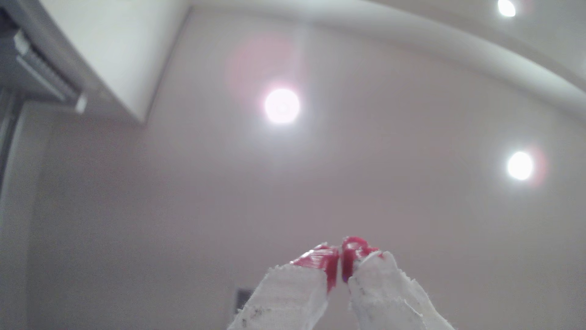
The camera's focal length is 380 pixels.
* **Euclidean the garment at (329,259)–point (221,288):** Not visible
* **point (181,171) depth (from camera):** 579mm
* **point (326,142) camera depth:** 618mm
